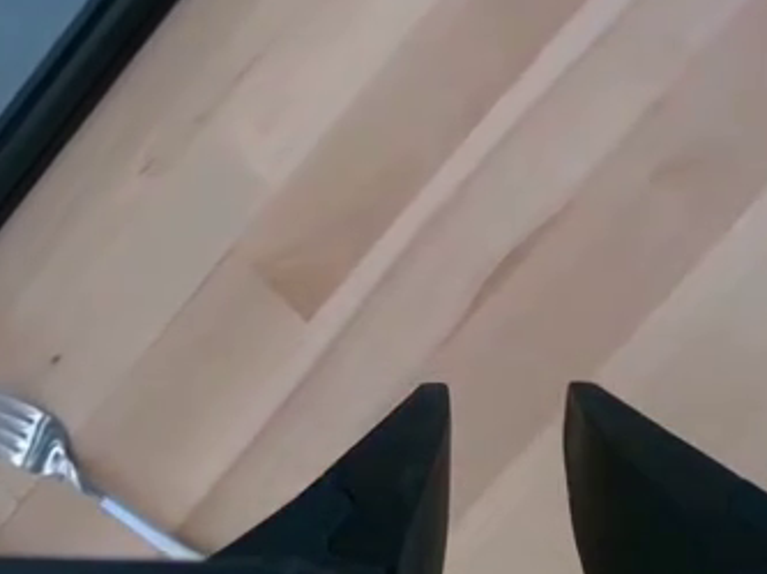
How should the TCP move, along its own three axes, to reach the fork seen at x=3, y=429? 0.200 m left, then 0.113 m down, then 0.188 m forward
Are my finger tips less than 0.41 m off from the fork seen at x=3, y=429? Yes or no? Yes
